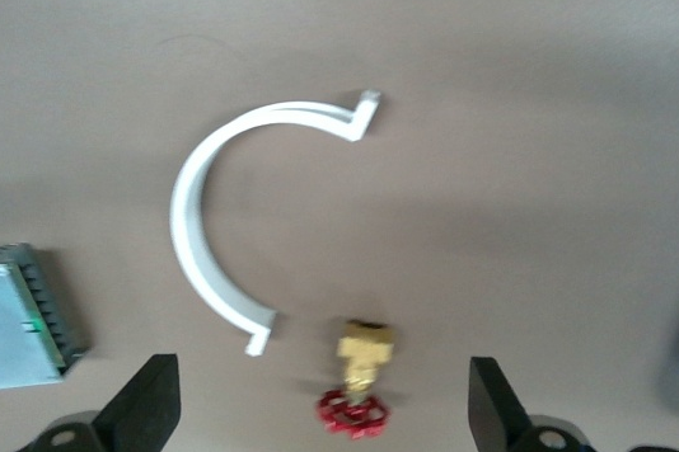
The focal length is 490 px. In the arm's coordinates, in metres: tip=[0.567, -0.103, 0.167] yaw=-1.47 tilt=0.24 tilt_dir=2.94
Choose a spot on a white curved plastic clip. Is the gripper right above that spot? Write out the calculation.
White curved plastic clip: pixel (343, 122)
Spot straight below the gripper: (357, 209)
Offset right in the picture ~ -0.006 m
Offset up in the picture ~ 0.063 m
Picture right, in the arm's axes = (cos(yaw), sin(yaw)) = (cos(-1.47), sin(-1.47)) = (0.101, -0.995)
Picture up, in the arm's axes = (-sin(yaw), cos(yaw)) = (0.995, 0.101)
Move = offset right * picture right + offset up * picture up = -0.006 * (0.101, -0.995) + 0.063 * (0.995, 0.101) = (0.062, 0.012) m
Goal = tip + move = (0.567, -0.103) + (0.062, 0.012) = (0.629, -0.091) m
Distance to move = sqrt(0.062**2 + 0.012**2) = 0.063 m
Lined up (within 0.02 m)? 0.063 >= 0.02, so no
